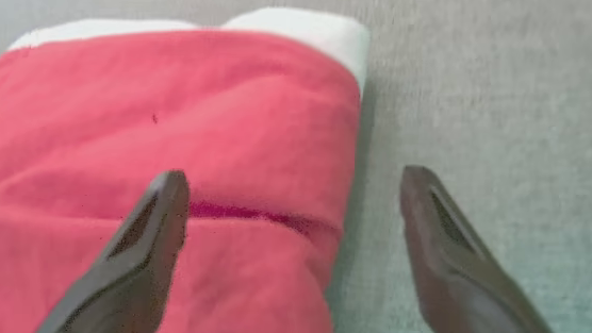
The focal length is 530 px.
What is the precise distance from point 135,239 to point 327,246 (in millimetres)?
54

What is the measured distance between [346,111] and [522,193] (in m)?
0.05

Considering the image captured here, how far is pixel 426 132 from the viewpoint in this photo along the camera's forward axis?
159 mm

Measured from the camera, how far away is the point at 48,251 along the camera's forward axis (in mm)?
128

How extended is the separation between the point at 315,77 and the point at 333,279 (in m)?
0.06

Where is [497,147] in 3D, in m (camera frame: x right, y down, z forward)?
(0.057, -0.005, 0.148)

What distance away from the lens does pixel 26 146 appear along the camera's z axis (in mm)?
154

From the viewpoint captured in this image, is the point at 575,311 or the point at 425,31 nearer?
the point at 575,311

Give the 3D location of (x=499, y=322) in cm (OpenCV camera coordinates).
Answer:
(2.7, 2.1, 7.2)

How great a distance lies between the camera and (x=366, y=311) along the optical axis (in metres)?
0.14

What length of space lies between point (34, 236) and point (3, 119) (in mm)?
57

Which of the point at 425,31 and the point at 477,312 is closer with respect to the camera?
the point at 477,312

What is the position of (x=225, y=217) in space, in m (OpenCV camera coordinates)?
(-0.017, 0.012, 0.125)

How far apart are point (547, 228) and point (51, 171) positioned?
0.416 feet

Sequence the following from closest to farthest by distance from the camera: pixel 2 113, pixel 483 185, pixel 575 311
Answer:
pixel 575 311
pixel 483 185
pixel 2 113

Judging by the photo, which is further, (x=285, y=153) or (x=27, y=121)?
(x=27, y=121)

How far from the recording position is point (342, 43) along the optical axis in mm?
161

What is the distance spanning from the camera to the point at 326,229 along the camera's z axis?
0.13 meters

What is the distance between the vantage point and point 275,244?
0.392 ft

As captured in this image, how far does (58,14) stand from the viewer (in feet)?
1.02

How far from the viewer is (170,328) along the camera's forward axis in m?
0.11

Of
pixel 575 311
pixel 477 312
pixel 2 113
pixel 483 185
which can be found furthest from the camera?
pixel 2 113

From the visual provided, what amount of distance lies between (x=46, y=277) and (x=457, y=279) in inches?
3.84
